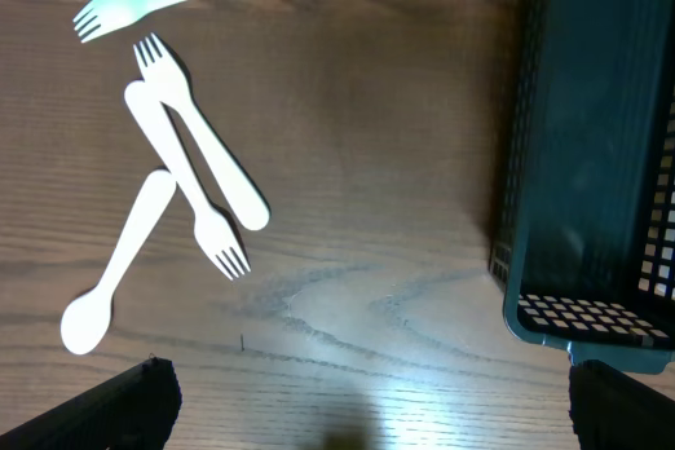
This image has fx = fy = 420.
(1) Is a small rightward camera yaw a good way to centre the black basket @ [647, 96]?
Solution: yes
(2) Suppose someone pokes the black basket @ [647, 96] so it slides right in the picture; does it go away from the centre or toward the centre of the frame?
Solution: away from the centre
